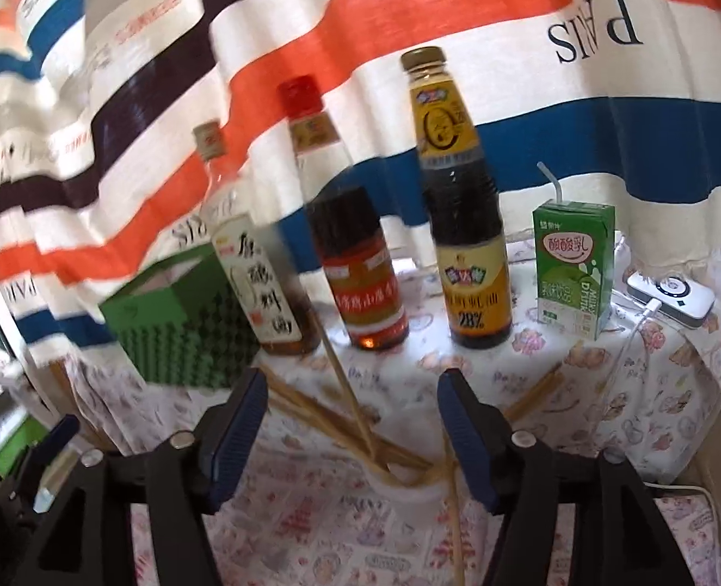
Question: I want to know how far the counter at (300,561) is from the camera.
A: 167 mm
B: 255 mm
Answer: B: 255 mm

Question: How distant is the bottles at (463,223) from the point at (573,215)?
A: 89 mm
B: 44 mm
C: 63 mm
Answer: A: 89 mm

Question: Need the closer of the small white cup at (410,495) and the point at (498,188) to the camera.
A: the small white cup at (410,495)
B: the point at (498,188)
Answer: A: the small white cup at (410,495)

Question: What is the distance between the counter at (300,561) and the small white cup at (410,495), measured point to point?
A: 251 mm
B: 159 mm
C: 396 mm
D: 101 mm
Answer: B: 159 mm

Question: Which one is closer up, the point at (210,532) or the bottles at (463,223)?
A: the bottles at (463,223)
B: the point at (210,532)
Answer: A: the bottles at (463,223)

